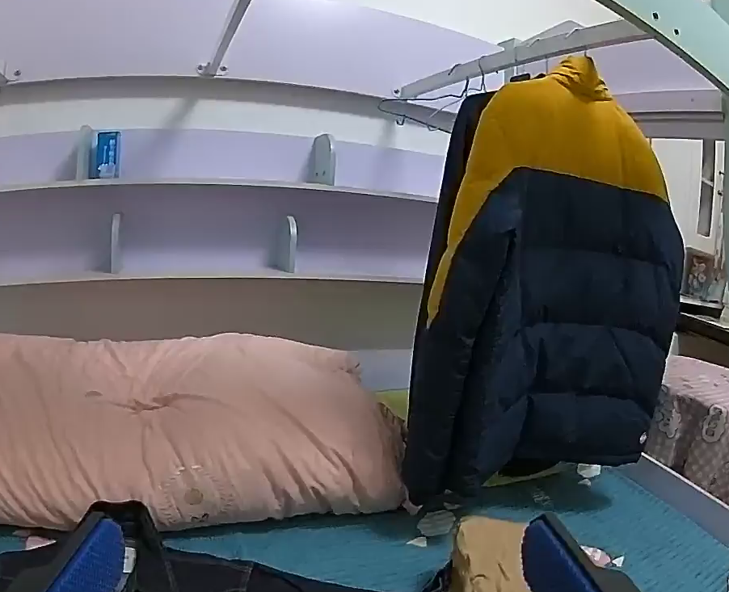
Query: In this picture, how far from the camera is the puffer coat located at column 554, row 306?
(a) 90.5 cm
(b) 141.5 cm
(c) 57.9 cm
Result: (a) 90.5 cm
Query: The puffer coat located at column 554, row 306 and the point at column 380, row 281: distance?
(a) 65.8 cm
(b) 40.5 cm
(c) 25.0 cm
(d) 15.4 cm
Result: (a) 65.8 cm
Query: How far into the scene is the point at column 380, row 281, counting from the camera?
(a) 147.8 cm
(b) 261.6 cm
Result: (a) 147.8 cm
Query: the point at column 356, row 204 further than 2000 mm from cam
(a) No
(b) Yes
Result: (a) No
